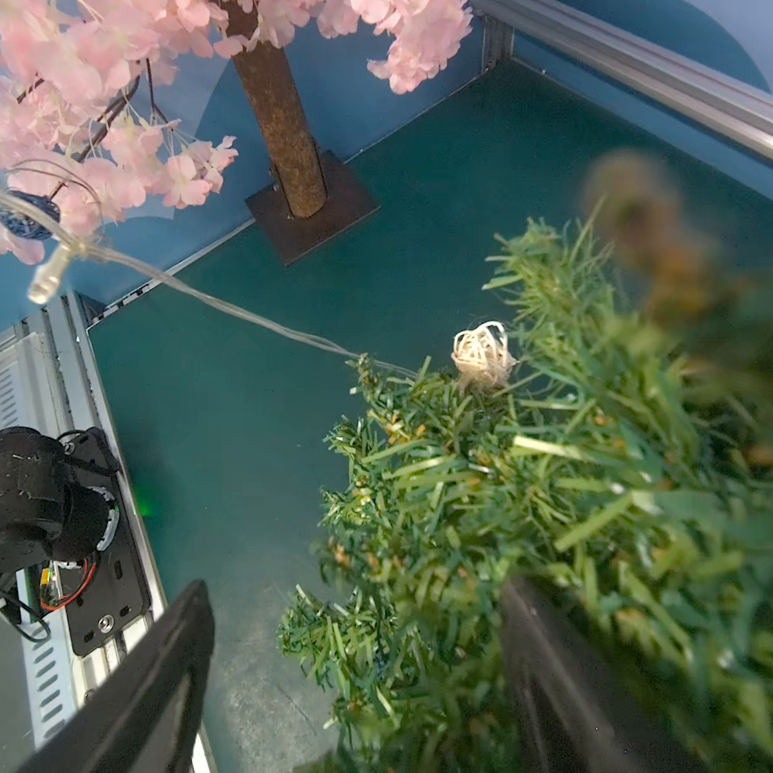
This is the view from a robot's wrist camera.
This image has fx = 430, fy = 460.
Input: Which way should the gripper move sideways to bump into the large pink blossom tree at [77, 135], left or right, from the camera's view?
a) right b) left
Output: b)
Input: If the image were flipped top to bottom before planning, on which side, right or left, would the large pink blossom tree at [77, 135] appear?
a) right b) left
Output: b)
